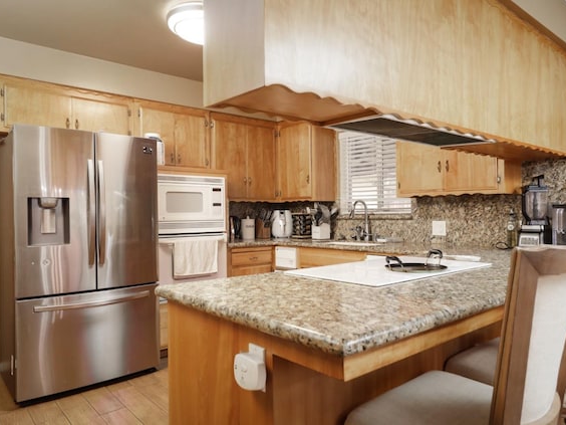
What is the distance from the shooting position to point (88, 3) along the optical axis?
2.64 metres

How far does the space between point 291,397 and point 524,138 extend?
5.93 feet

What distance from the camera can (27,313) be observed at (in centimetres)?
268

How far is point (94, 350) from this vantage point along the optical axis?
114 inches

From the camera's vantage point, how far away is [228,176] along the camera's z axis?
4326mm

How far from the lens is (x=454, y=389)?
113 cm

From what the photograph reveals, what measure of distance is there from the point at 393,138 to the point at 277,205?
3.14 metres

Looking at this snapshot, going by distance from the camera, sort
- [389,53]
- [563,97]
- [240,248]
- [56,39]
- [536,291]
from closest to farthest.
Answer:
[536,291] < [389,53] < [563,97] < [56,39] < [240,248]

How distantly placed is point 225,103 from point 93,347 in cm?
238

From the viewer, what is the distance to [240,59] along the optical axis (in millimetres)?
1153

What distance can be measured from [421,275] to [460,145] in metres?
0.85

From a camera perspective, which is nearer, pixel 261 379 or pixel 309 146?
pixel 261 379

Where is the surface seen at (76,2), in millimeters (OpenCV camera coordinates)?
(-1302, -1326, 2626)

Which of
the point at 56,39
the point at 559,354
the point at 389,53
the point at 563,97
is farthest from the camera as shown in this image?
the point at 56,39

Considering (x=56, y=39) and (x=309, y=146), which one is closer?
(x=56, y=39)

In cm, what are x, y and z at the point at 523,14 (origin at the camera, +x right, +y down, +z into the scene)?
(122, -100, 203)

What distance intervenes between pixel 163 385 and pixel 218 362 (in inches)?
78.9

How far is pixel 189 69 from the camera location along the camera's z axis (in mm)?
3805

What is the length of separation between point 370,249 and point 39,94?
2834 mm

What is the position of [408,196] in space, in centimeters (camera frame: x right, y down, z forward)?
(106, -14, 340)

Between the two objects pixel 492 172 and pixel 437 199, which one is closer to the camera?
pixel 492 172

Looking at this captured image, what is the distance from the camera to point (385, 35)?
1.39 metres

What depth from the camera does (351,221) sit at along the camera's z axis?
4322 mm
